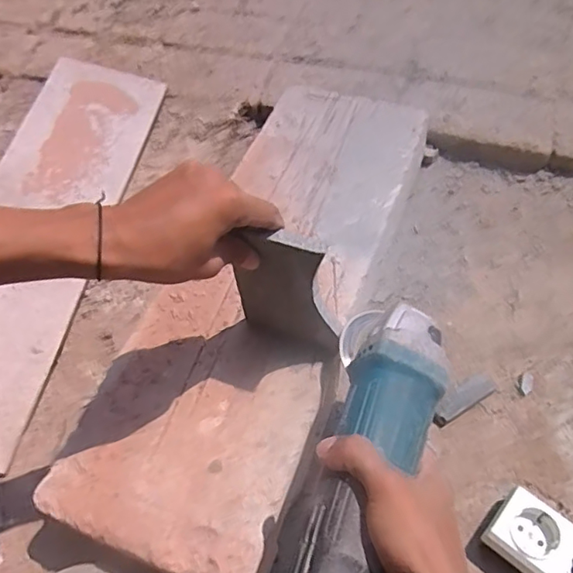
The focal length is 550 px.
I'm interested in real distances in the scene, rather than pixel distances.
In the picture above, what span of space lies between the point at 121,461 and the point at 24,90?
0.737 metres

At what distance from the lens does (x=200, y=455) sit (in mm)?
474

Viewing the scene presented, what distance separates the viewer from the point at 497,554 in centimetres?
48.6

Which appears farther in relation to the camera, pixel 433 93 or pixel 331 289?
pixel 433 93

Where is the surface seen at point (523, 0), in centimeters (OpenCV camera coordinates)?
(41.0, -49.6, 95.4)

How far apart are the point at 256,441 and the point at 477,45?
0.745m

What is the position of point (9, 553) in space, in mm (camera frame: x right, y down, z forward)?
(-269, 259, 536)

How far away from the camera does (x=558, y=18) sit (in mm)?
923

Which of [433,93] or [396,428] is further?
[433,93]

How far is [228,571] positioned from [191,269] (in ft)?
0.775

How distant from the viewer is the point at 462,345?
24.99 inches

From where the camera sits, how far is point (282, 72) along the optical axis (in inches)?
34.75

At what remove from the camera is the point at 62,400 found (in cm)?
62.6

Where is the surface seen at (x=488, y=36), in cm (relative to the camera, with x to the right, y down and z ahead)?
(33.4, -41.2, 90.7)

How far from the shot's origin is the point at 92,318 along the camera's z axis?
0.689 m

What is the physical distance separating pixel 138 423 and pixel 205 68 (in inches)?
24.52

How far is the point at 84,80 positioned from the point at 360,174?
49.1 centimetres

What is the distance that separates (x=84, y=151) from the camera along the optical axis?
783 mm

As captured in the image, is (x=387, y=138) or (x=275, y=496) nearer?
(x=275, y=496)

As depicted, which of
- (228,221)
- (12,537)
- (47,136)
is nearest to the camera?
(228,221)

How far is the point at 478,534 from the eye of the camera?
1.676ft

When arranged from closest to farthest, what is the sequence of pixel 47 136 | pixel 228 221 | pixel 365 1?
pixel 228 221
pixel 47 136
pixel 365 1

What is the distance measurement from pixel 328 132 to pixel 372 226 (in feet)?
0.569
